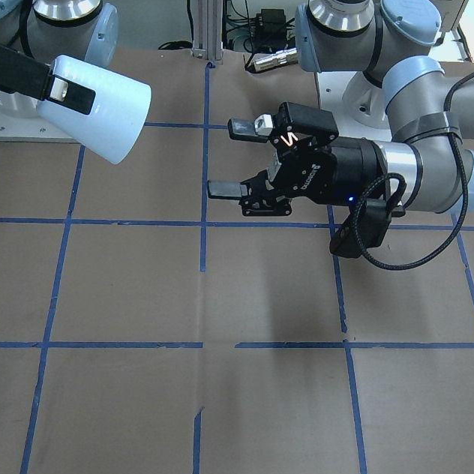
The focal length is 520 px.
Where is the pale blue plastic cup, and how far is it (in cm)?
(118, 121), 47.7 cm
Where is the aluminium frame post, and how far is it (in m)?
(208, 8), 1.091 m
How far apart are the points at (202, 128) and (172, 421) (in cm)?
60.1
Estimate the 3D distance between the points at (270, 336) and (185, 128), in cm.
48.6
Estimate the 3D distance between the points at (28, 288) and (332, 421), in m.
0.548
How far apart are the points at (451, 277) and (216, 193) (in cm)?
55.4
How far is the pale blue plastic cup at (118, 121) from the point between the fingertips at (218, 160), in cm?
11.2
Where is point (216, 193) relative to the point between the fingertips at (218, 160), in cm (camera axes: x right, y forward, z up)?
-0.4, 3.4, -2.9
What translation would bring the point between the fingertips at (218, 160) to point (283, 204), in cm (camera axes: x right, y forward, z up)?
7.2, 7.2, -3.6
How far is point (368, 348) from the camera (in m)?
0.864
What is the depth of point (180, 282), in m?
0.908
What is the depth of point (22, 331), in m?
0.850
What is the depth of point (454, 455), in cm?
78.4
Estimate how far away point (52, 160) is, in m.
1.034
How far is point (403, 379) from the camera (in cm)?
83.8
